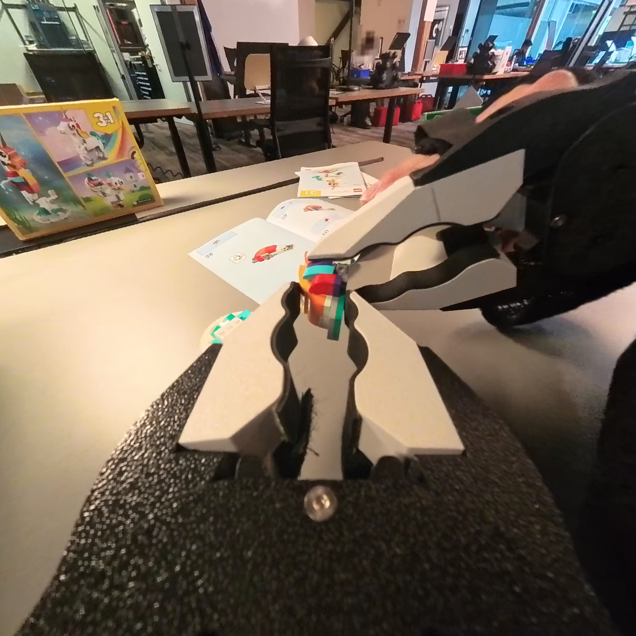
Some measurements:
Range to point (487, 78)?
327 cm

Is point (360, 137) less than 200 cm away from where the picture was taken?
no

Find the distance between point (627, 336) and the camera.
23 cm

